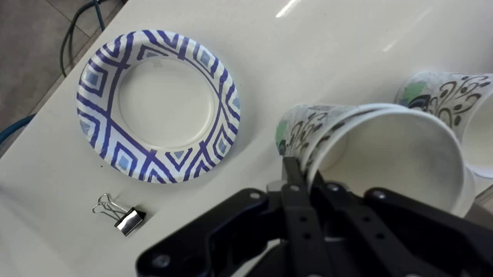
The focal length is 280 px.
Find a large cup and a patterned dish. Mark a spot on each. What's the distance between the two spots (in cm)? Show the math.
Large cup: at (452, 95), depth ≈ 24.4 cm
Patterned dish: at (158, 101), depth ≈ 29.6 cm
Difference across the image ≈ 27.0 cm
Depth difference = 29.6 − 24.4 = 5.2 cm
Distance = √(difference across the image² + depth difference²) = √(27.0² + 5.2²) = 27.5 cm
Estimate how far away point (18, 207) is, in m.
0.332
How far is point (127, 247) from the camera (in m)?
0.366
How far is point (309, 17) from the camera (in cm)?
28.1
